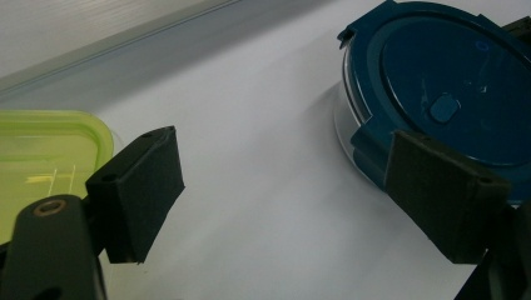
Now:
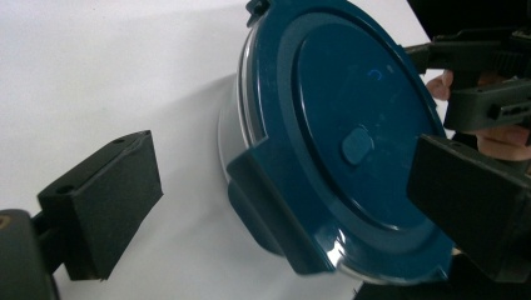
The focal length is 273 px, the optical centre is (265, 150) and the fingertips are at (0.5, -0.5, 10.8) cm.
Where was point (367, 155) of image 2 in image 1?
[455, 113]
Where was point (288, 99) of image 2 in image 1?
[381, 89]
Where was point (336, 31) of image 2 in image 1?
[412, 29]
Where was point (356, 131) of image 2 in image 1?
[441, 98]
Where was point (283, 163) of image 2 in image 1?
[386, 129]
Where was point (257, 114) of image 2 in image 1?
[362, 103]
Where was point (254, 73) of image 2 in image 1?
[354, 79]
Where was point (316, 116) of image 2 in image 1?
[404, 95]
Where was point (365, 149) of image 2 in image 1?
[452, 109]
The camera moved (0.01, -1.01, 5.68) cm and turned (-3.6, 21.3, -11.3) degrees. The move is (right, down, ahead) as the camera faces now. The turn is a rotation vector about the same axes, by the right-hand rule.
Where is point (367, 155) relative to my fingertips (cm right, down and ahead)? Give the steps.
In image 1: (455, 113)
Lens distortion: small
Without the rotation = (455, 113) rotated by (3.6, -21.3, 11.3) degrees = (336, 126)
Disparity in x = 336 - 367 = -31 px
Pixels from centre = 336 - 265 = 71 px
Depth = (focal length · move right - pixels from centre · move ahead) / disparity = (273 · 0.01 - 71 · 5.68) / (-31) = (2.73 - 403.28) / (-31) = -400.55 / (-31) = 12.9 cm
Right of the camera = (x - centre x) · depth / focal length = (367 - 265) · 12.9 / 273 = 4.8 cm
Down from the camera = (y - centre y) · depth / focal length = (155 - 150) · 12.9 / 273 = 0.2 cm
From the fingertips = (right, down, depth) - fingertips = (4.8, 0.2, 12.9) - (0.5, -0.5, 10.8) = (4.3, 0.7, 2.1) cm
Would closing now pinch that exact spot? no
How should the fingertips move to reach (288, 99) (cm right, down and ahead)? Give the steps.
In image 1: (381, 89)
Lens distortion: small
Without the rotation = (381, 89) rotated by (3.6, -21.3, 11.3) degrees = (285, 90)
Disparity in y = 90 - 99 = -9 px, too small to triangulate
Depth ≈ 11.3 cm
Right of the camera = (x - centre x) · depth / focal length = (288 - 265) · 11.3 / 273 = 1.0 cm
Down from the camera = (y - centre y) · depth / focal length = (99 - 150) · 11.3 / 273 = -2.1 cm
From the fingertips = (right, down, depth) - fingertips = (1.0, -2.1, 11.3) - (0.5, -0.5, 10.8) = (0.5, -1.6, 0.5) cm
Would closing now pinch that exact spot? maybe
